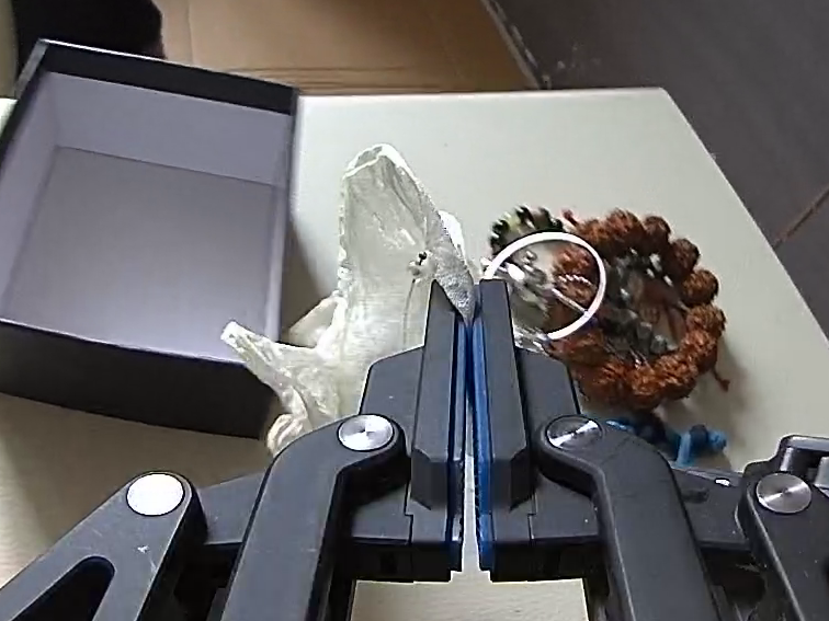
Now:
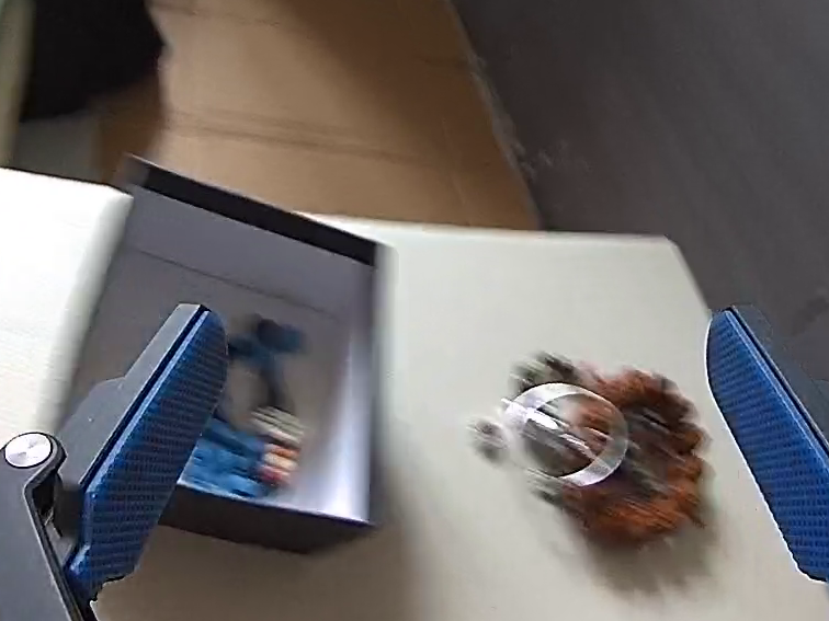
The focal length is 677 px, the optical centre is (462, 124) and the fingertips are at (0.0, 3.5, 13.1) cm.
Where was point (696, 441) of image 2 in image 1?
[711, 289]
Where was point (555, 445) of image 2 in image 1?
[533, 298]
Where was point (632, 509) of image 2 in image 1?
[631, 366]
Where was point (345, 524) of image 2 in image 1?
[227, 368]
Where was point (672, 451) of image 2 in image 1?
[678, 301]
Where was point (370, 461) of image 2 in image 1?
[280, 312]
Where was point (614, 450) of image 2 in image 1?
[597, 297]
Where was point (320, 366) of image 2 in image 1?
[254, 237]
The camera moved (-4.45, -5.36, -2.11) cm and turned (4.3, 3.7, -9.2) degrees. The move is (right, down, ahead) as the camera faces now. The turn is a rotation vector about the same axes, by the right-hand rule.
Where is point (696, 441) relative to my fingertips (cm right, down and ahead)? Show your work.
Same point in image 1: (711, 289)
Lens distortion: too large to triangulate
Depth ≈ 30.8 cm
Right of the camera ≈ 12.2 cm
Down from the camera ≈ 16.5 cm
From the fingertips = (right, down, depth) − fingertips = (12.2, 16.5, 30.8) − (0.0, 3.5, 13.1) = (12.2, 13.0, 17.7) cm
Between the fingers? no
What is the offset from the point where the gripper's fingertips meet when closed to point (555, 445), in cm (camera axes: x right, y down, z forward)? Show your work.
Same point in image 1: (533, 298)
Lens distortion: too large to triangulate
Depth ≈ 28.1 cm
Right of the camera ≈ 4.3 cm
Down from the camera ≈ 14.6 cm
From the fingertips = (right, down, depth) − fingertips = (4.3, 14.6, 28.1) − (0.0, 3.5, 13.1) = (4.3, 11.1, 15.0) cm
Between the fingers? no
